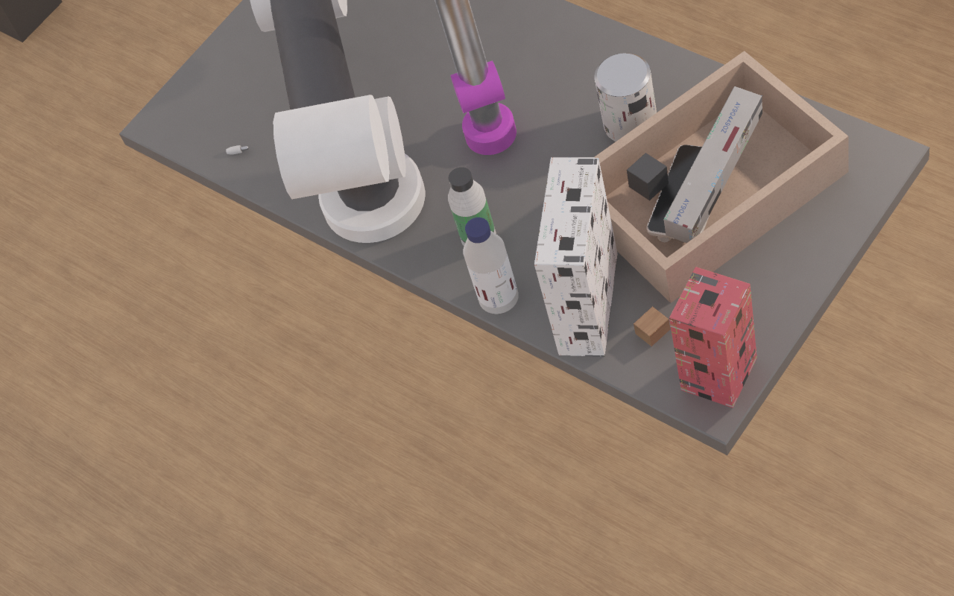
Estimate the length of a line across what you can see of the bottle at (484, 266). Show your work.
Physical size ≈ 5.1 cm
Opposite edges: (469, 271), (508, 259)
Size in pixels = √((508 − 469)² + (271 − 259)²) = 41 px
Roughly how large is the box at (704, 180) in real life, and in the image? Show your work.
Physical size ≈ 21.9 cm
Opposite edges: (675, 238), (751, 92)
Size in pixels = √((751 − 675)² + (238 − 92)²) = 165 px
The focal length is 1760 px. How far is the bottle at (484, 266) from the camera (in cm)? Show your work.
Depth = focal length × physical size / size in pixels = 1760 × 5.1 / 41 = 218.9 cm
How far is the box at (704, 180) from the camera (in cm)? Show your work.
Depth = focal length × physical size / size in pixels = 1760 × 21.9 / 165 = 233.6 cm
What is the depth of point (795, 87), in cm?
355.7
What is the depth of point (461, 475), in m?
3.207
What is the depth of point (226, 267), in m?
3.566
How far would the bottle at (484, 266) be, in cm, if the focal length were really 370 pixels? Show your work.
Depth = focal length × physical size / size in pixels = 370 × 5.1 / 41 = 46.0 cm
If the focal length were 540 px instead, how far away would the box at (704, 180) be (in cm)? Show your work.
Depth = focal length × physical size / size in pixels = 540 × 21.9 / 165 = 71.7 cm
